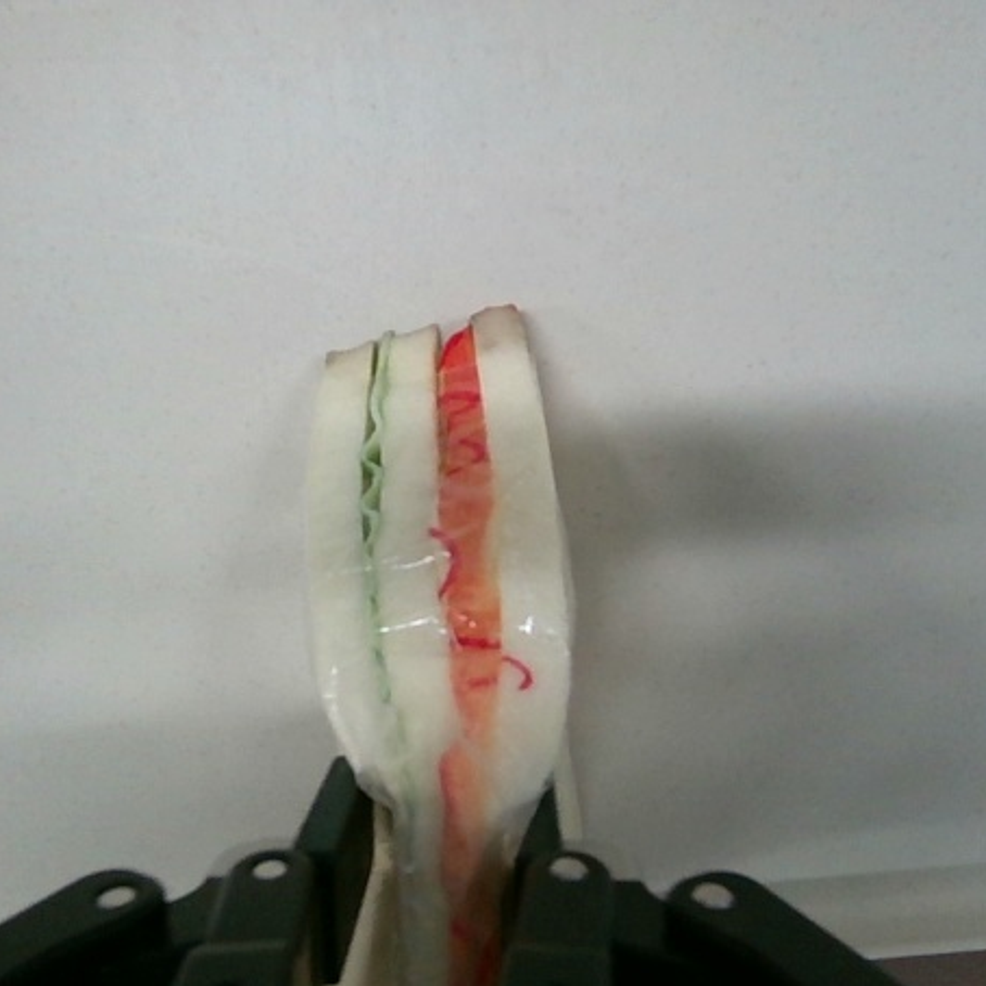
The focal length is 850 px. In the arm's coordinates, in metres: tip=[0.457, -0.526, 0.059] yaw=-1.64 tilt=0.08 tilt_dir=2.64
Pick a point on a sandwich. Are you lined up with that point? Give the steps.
Sandwich: pixel (441, 585)
Spot straight below the gripper: (445, 802)
Error right in the picture ~ 0.001 m
Error up in the picture ~ 0.044 m
Picture right, in the arm's axes = (cos(yaw), sin(yaw)) = (cos(-1.64), sin(-1.64)) = (-0.069, -0.998)
Picture up, in the arm's axes = (-sin(yaw), cos(yaw)) = (0.998, -0.069)
Move = error right * picture right + error up * picture up = 0.001 * (-0.069, -0.998) + 0.044 * (0.998, -0.069) = (0.044, -0.004) m
Goal = tip + move = (0.457, -0.526) + (0.044, -0.004) = (0.501, -0.530) m
Distance to move = sqrt(0.044**2 + (-0.004)**2) = 0.044 m
Lined up (within 0.02 m)? 0.044 >= 0.02, so no
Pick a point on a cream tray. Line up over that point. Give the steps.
Cream tray: pixel (850, 326)
Spot straight below the gripper: (445, 802)
Error right in the picture ~ 0.090 m
Error up in the picture ~ 0.088 m
Picture right, in the arm's axes = (cos(yaw), sin(yaw)) = (cos(-1.64), sin(-1.64)) = (-0.069, -0.998)
Picture up, in the arm's axes = (-sin(yaw), cos(yaw)) = (0.998, -0.069)
Move = error right * picture right + error up * picture up = 0.090 * (-0.069, -0.998) + 0.088 * (0.998, -0.069) = (0.082, -0.096) m
Goal = tip + move = (0.457, -0.526) + (0.082, -0.096) = (0.539, -0.622) m
Distance to move = sqrt(0.082**2 + (-0.096)**2) = 0.126 m
Already lined up (within 0.02 m)? 0.126 >= 0.02, so no
